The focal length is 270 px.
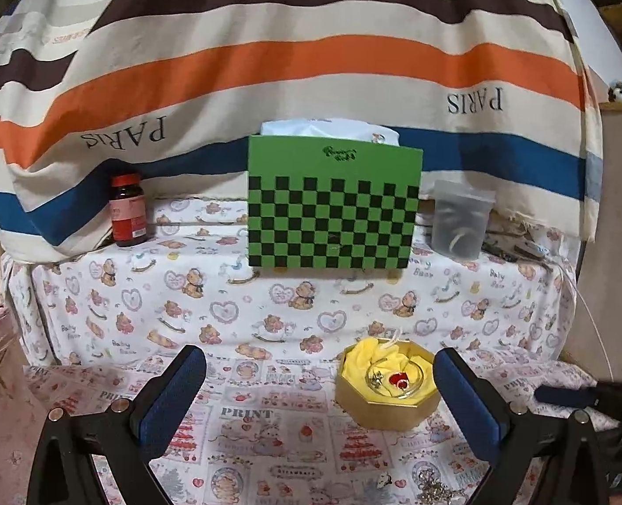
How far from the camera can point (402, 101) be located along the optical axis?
324 millimetres

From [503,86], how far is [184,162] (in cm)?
45.5

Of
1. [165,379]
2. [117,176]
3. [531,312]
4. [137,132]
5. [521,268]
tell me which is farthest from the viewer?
[531,312]

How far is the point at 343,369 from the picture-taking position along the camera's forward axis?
278mm

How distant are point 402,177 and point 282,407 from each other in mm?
268

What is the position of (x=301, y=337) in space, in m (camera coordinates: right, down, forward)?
(-0.012, 0.106, 0.326)

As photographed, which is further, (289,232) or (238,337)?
(238,337)

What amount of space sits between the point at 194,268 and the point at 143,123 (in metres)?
0.192

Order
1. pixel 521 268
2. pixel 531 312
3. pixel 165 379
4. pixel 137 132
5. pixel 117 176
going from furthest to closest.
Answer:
pixel 531 312 → pixel 521 268 → pixel 117 176 → pixel 137 132 → pixel 165 379

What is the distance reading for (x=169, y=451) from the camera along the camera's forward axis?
0.575 feet

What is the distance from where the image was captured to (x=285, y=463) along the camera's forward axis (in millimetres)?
181

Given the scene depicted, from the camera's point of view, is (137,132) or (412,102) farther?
(412,102)

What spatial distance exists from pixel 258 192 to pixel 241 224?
0.153 metres

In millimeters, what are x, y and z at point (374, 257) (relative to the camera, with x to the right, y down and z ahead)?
(67, 5, 280)

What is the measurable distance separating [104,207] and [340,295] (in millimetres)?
353

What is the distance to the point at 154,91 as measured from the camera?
0.238 meters

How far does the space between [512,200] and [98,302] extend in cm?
58.6

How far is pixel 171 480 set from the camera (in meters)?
0.143

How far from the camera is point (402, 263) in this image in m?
0.285

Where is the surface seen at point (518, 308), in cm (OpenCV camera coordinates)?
(33.7, 8.5, 33.6)

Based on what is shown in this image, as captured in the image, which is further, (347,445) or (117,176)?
(117,176)

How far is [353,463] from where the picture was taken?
7.24 inches

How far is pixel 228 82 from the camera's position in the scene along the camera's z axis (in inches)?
11.53
